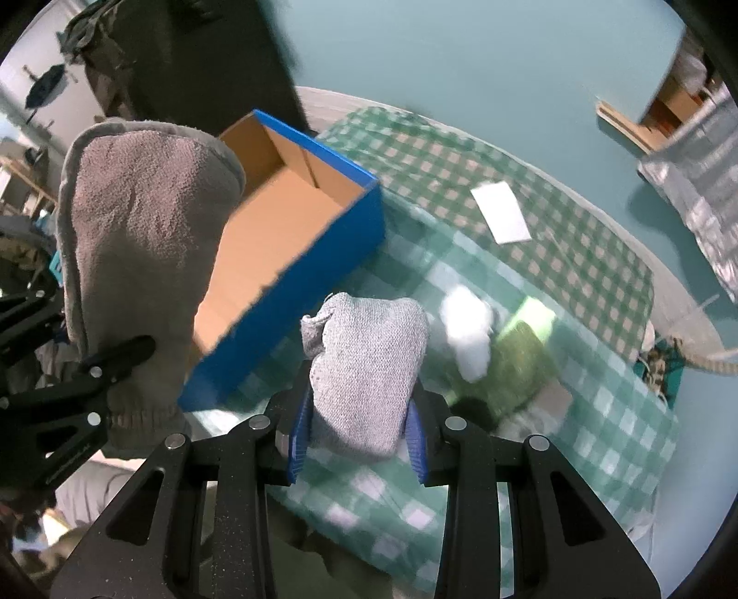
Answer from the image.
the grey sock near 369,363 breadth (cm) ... 3.7
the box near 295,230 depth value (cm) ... 36.1
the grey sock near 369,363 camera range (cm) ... 9.3
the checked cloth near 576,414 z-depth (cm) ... 24.7
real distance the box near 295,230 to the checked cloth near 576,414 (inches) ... 17.0
